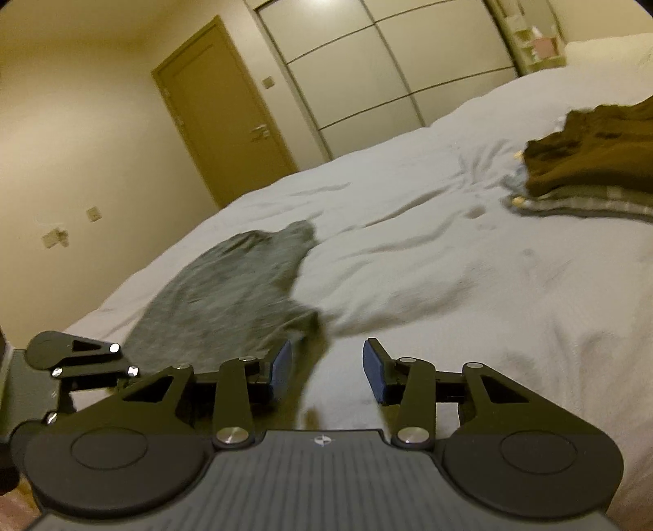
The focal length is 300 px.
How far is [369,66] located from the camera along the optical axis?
1797 millimetres

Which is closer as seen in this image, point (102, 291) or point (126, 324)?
point (126, 324)

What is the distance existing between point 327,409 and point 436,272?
13.2 centimetres

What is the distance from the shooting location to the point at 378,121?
6.620 feet

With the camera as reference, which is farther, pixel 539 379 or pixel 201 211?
pixel 201 211

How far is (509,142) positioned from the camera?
0.386m

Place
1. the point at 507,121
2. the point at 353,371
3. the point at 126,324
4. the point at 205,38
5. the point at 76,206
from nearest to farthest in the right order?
the point at 353,371 < the point at 507,121 < the point at 126,324 < the point at 76,206 < the point at 205,38

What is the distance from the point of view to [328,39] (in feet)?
5.694

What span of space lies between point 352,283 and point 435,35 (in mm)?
2297

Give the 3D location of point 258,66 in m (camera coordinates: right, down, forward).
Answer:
(-0.546, -1.656, 1.891)

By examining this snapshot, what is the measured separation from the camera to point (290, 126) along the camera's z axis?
2.129 m

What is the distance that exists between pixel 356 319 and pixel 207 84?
2671 mm

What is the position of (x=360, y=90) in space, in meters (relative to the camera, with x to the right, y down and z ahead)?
(0.241, -1.386, 1.919)

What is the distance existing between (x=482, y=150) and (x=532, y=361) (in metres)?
0.457

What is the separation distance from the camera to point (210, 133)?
2258 mm

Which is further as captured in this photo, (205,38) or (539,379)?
(205,38)

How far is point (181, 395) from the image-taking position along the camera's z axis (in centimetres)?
6.7

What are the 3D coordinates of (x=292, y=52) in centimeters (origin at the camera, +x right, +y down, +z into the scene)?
(-27.5, -173.0, 183.5)

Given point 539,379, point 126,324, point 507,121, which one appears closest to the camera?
point 539,379

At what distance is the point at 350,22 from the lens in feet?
5.328

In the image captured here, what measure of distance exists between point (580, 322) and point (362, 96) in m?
2.280

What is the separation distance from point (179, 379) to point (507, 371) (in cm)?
14.0

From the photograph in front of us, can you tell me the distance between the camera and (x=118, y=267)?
66.45 inches
